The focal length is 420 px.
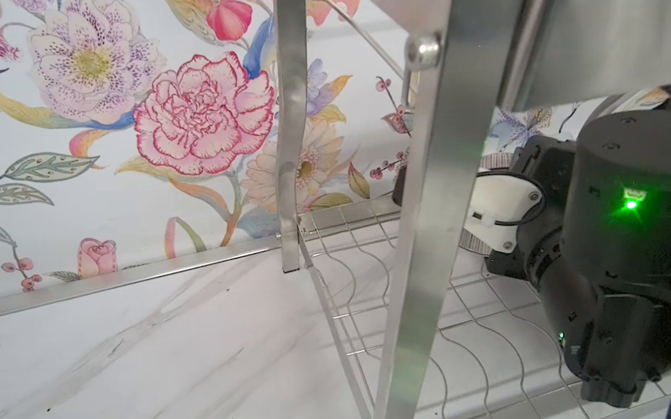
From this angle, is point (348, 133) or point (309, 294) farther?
point (348, 133)

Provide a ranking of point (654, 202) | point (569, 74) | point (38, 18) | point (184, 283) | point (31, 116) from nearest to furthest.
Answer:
point (569, 74), point (654, 202), point (38, 18), point (31, 116), point (184, 283)

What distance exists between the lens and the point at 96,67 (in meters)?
0.407

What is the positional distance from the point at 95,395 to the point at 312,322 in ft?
0.745

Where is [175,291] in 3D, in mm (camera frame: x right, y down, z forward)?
(-192, 92, 490)

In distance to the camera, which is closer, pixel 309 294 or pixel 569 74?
pixel 569 74

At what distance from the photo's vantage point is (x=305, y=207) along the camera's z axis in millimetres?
591

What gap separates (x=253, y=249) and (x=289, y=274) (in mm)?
67

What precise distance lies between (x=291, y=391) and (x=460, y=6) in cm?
37.6

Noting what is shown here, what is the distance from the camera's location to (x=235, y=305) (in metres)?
0.478

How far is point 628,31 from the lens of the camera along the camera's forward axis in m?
0.113

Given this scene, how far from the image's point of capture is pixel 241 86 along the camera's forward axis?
47.0cm

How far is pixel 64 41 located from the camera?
0.385 m

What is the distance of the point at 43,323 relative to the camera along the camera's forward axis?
0.453m

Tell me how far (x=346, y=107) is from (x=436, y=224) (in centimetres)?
41.1

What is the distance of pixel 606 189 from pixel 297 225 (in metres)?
0.331

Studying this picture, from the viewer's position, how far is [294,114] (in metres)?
0.327

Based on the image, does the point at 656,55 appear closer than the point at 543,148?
Yes

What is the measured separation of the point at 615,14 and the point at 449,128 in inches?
1.77

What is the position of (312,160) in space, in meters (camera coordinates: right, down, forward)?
(-0.032, -0.059, 0.556)

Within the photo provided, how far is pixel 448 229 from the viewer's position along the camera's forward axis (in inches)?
5.64

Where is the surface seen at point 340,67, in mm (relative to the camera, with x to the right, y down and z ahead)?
(4, -152, 501)

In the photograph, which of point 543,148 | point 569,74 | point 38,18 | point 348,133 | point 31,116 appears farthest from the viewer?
point 348,133
